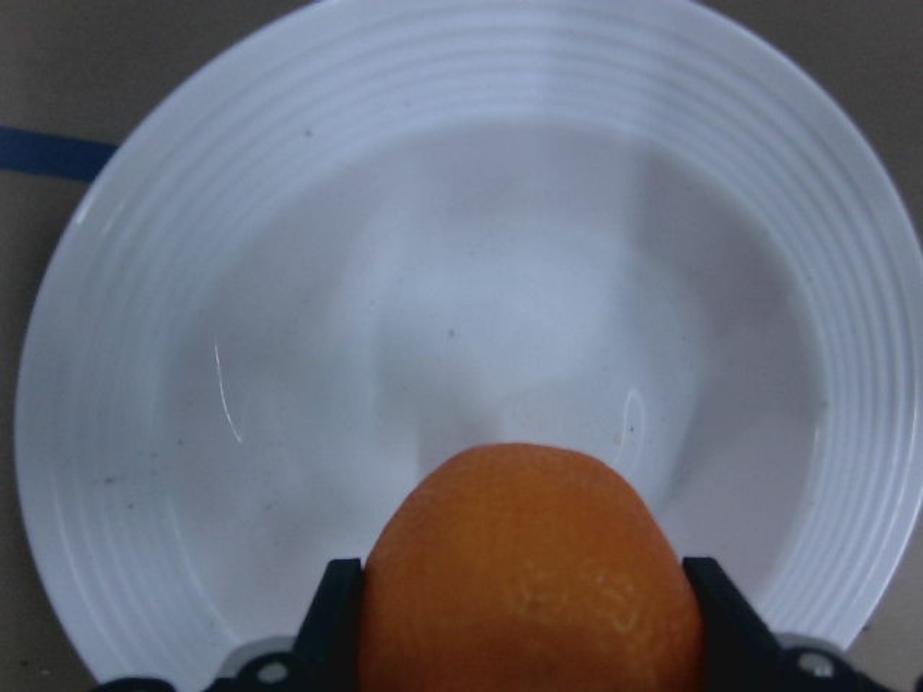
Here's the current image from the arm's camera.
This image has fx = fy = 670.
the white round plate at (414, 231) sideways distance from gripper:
1.0 inches left
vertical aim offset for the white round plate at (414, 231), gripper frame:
3.3 inches up
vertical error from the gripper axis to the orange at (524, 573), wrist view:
0.9 inches up
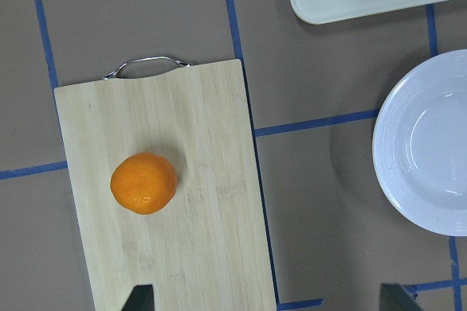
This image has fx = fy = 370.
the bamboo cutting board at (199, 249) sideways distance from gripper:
2.4 inches left
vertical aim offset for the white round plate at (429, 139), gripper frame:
2.0 inches up
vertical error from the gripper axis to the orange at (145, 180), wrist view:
0.3 inches up
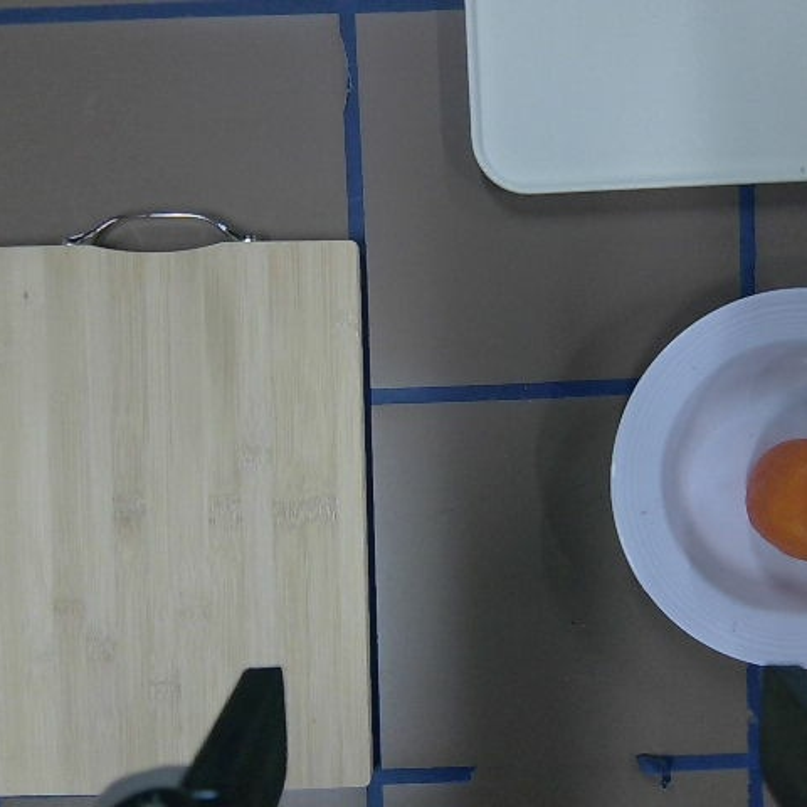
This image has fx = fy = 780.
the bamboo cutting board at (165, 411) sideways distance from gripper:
7.5 inches left
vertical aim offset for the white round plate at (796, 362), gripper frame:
1.9 inches up
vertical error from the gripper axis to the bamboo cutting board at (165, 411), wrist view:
0.8 inches up
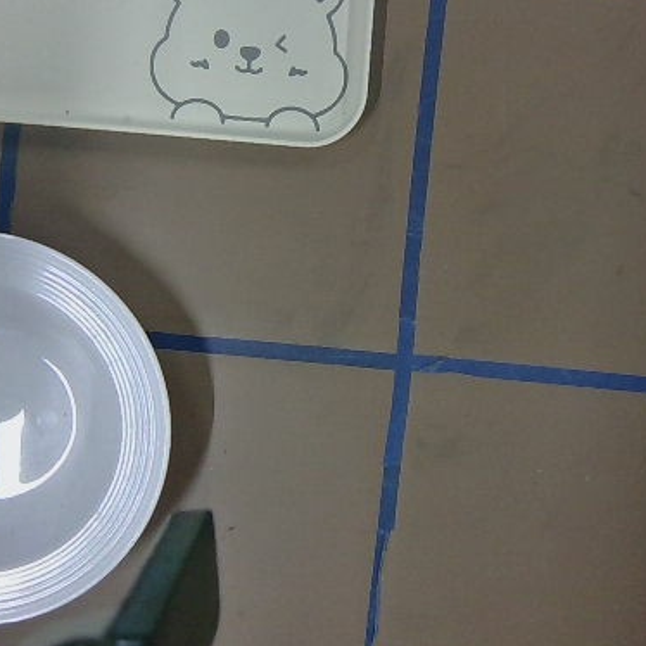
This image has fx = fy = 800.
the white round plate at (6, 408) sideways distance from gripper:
9.7 inches left
